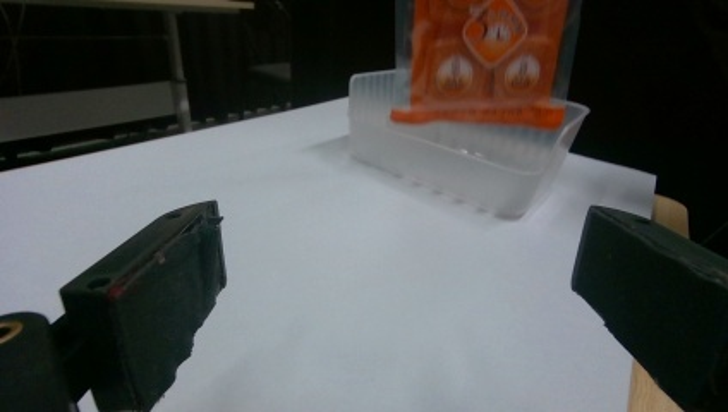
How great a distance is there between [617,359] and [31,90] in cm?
209.6

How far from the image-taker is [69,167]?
1.214 feet

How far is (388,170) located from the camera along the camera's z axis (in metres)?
0.422

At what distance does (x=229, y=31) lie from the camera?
230.3cm

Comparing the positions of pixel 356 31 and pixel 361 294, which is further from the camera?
pixel 356 31

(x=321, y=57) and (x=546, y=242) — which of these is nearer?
(x=546, y=242)

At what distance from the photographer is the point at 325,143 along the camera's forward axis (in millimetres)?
493

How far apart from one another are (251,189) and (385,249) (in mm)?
152

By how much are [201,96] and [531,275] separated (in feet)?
8.133

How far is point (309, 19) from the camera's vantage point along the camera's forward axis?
1.434 metres

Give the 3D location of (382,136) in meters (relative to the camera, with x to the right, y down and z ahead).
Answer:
(0.019, -0.076, 0.406)

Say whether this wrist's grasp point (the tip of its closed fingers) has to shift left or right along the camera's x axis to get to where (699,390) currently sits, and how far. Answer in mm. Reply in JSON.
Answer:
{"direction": "right", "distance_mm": 48}

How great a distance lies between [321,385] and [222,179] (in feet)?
0.831

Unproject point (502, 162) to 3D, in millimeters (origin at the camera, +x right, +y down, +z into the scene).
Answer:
(172, -55, 463)

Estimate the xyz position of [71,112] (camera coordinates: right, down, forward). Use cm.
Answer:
(-116.1, -37.3, 146.4)

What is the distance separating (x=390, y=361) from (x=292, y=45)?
1.552m

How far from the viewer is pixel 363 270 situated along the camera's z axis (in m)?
0.271

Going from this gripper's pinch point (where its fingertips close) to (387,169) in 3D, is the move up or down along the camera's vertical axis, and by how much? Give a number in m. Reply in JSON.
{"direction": "up", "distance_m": 0.050}

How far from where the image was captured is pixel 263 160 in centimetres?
42.8

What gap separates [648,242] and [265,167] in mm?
378

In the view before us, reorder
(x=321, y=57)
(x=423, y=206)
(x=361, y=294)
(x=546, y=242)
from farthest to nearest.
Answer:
(x=321, y=57) > (x=423, y=206) > (x=546, y=242) > (x=361, y=294)

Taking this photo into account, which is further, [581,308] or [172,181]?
[172,181]

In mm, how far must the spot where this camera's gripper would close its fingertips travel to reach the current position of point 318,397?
115

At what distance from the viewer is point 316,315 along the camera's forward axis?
229mm

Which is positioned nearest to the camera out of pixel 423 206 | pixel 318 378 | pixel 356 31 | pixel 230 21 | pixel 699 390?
pixel 699 390

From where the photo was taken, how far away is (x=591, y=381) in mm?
203

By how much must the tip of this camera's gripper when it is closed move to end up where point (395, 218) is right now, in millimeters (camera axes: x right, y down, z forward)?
(19, 4, 225)
